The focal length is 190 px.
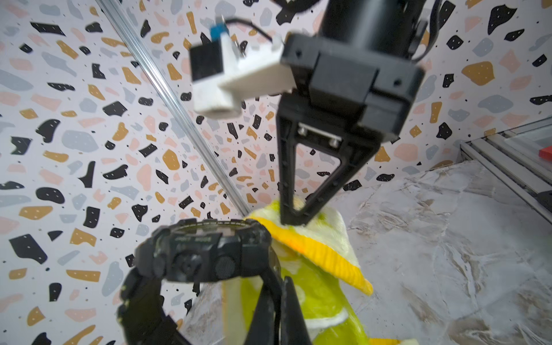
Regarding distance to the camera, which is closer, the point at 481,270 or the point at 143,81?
the point at 481,270

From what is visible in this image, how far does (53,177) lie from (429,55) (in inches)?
33.82

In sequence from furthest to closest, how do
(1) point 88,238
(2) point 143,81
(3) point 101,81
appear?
(2) point 143,81 → (3) point 101,81 → (1) point 88,238

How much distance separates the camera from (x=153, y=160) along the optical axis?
579 mm

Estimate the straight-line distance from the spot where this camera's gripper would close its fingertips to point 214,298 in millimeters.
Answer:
506

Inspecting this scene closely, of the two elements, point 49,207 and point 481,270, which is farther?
point 49,207

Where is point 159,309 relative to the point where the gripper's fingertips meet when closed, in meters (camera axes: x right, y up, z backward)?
(-0.058, -0.012, -0.003)

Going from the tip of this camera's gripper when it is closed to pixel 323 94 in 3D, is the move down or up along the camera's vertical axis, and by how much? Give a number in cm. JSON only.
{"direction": "up", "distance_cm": 8.9}

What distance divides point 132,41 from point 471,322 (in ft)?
3.15

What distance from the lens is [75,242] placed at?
402mm

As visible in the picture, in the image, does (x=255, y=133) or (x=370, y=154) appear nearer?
(x=370, y=154)

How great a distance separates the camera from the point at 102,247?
0.44 metres

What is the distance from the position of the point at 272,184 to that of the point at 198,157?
295 millimetres

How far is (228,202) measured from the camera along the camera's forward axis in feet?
2.60

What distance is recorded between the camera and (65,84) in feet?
1.50

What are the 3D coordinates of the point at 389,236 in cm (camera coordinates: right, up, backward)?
(24.1, -11.0, -39.8)

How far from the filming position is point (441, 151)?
0.53 metres

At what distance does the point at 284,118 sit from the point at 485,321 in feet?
1.14

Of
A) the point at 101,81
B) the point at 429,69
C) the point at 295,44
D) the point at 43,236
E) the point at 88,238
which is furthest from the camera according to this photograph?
the point at 101,81

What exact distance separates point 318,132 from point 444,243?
14.39 inches

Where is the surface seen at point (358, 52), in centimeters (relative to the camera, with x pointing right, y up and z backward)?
(3.8, 5.2, -8.4)

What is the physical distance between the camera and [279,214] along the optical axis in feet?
0.48

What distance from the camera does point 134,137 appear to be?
55.4 cm

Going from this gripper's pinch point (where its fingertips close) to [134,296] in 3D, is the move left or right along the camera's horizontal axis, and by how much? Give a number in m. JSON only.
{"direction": "left", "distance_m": 0.061}

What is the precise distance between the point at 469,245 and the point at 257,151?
22.34 inches

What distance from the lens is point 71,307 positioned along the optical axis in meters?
0.37

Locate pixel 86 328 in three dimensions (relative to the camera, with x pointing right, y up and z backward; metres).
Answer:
(-0.370, -0.277, -0.382)
